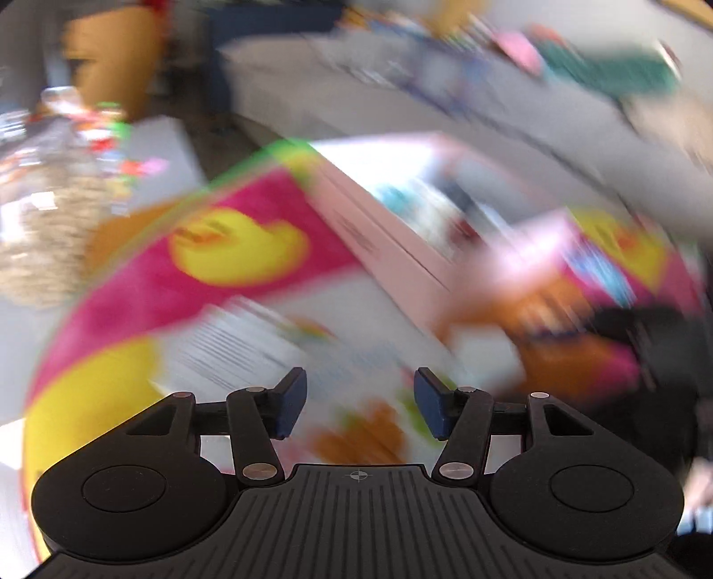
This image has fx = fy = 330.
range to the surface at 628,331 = 17.3 centimeters.
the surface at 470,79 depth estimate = 100.1 centimeters.
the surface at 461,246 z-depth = 31.6 centimeters.
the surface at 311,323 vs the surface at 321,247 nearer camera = The surface at 311,323.
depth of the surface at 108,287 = 24.1 centimeters.
